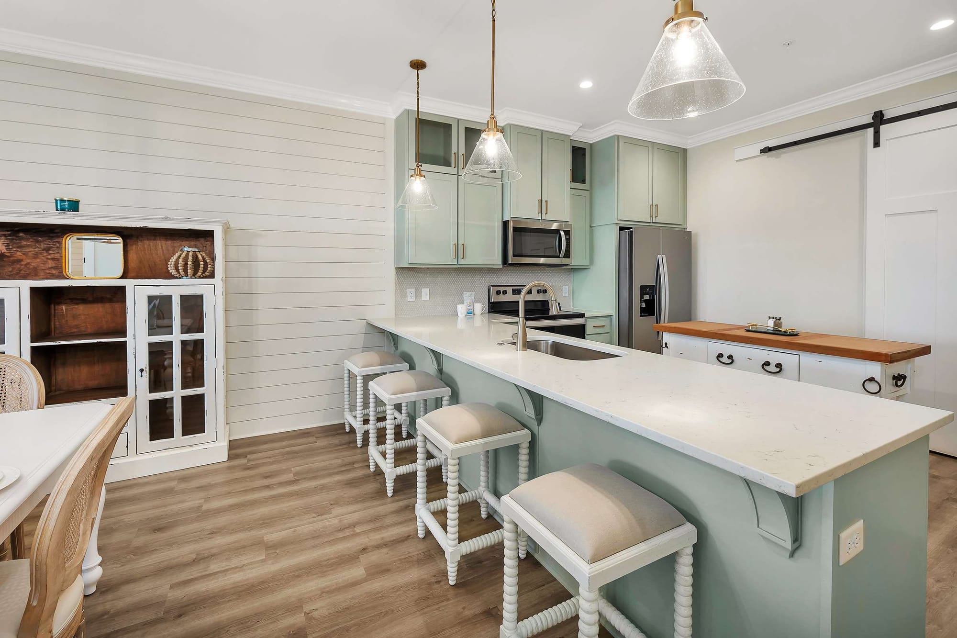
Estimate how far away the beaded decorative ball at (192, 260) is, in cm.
302.1
